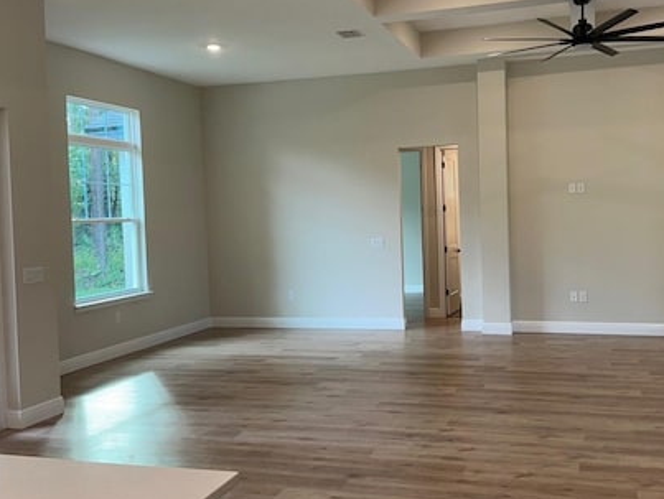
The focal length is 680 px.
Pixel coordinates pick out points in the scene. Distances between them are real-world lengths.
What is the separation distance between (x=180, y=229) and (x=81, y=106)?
2.04 m

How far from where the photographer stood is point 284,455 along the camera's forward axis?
4083mm

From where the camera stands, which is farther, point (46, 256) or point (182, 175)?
point (182, 175)

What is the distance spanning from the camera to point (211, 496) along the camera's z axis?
1.35 meters

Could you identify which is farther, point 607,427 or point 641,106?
point 641,106

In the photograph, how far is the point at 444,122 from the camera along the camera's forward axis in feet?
25.8

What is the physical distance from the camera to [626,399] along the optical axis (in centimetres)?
487

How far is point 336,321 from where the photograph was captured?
8474 mm

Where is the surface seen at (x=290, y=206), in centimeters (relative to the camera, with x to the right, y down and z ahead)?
(-51, -54, 858)

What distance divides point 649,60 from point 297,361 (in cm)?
485

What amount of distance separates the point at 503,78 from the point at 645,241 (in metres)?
2.36

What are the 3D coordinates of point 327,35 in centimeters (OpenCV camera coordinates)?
(-4, -199, 623)

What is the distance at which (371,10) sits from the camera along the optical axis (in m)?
5.58

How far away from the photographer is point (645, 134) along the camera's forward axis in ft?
23.3

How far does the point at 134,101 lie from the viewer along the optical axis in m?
7.45

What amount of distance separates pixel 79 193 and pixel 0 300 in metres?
2.21

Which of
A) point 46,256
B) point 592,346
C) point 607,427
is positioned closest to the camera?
point 607,427

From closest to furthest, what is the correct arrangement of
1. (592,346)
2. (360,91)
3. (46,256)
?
(46,256)
(592,346)
(360,91)

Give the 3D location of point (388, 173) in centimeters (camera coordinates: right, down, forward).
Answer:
(68, -92, 814)

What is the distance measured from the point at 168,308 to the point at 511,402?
4.53 m

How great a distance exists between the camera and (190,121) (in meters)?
8.59

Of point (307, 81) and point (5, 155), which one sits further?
point (307, 81)

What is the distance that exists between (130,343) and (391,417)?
12.1 feet
